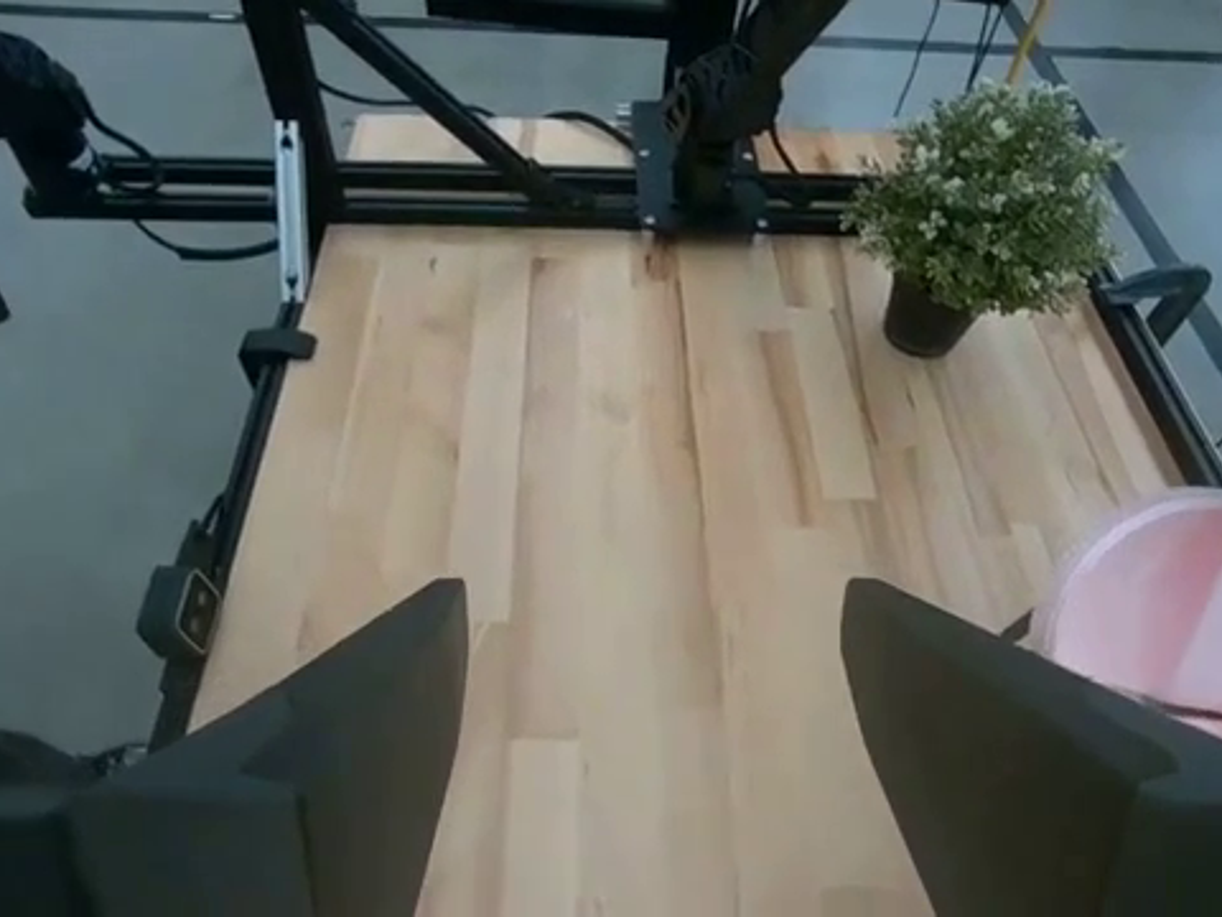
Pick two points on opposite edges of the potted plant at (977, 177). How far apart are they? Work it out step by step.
Actual size ≈ 15.9 cm
Opposite edges: (948, 103), (1029, 310)
Size in the image = √((1029 − 948)² + (310 − 103)²) = 222 px
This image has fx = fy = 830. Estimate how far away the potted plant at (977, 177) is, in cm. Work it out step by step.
Distance from the camera = focal length × actual size / size in the image = 830 × 15.9 / 222 = 59.4 cm
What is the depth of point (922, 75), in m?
2.587
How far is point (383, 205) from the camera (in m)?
0.801
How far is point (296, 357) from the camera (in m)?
0.694
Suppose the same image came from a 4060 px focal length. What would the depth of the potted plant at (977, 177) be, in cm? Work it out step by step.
Distance from the camera = focal length × actual size / size in the image = 4060 × 15.9 / 222 = 290.8 cm
